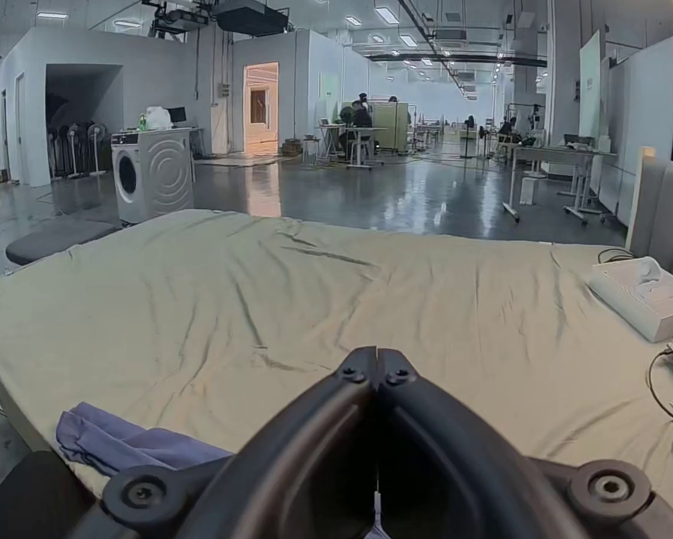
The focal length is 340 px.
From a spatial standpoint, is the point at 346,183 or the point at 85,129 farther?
the point at 85,129

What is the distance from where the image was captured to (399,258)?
3.275ft

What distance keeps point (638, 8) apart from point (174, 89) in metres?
10.232

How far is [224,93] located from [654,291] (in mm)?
8579

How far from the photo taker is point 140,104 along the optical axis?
600.0 centimetres

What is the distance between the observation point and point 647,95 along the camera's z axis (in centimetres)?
183.4

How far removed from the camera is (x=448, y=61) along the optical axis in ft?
19.770

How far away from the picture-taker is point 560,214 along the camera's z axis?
3083 mm

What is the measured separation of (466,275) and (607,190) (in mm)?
3653

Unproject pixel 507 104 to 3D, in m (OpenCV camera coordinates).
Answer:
(3.583, -3.401, 5.886)

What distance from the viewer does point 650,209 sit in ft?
2.514

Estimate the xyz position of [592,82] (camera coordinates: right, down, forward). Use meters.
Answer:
(3.031, -2.114, 2.771)

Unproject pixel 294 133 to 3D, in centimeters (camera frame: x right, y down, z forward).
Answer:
(-100.4, -300.7, 715.1)

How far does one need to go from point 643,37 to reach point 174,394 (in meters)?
7.905

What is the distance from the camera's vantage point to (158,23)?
5.605 metres

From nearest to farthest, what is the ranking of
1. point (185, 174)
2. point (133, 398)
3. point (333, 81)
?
point (133, 398), point (185, 174), point (333, 81)

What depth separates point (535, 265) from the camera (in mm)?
904

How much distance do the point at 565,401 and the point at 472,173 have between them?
559.7cm

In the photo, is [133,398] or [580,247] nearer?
[133,398]

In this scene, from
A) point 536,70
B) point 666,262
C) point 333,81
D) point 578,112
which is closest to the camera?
point 666,262

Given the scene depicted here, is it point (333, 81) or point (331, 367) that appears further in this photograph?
point (333, 81)

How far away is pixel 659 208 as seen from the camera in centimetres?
70.9

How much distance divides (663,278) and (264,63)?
27.328 feet
